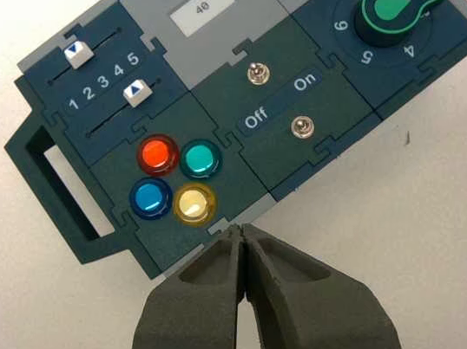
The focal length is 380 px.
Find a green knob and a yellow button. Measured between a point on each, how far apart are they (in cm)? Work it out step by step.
Green knob: at (395, 9), depth ~ 25.9 cm
Yellow button: at (194, 204), depth ~ 26.3 cm
Gap across the image ~ 19.5 cm
Depth gap = 26.3 - 25.9 = 0.4 cm
Straight-line distance = sqrt(gap across the image**2 + depth gap**2) = sqrt(19.5**2 + 0.4**2) = 19.5 cm
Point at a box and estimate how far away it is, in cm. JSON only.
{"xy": [154, 251], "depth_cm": 26.7}
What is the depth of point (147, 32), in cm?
28.6
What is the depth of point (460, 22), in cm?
27.3
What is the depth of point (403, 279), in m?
0.34
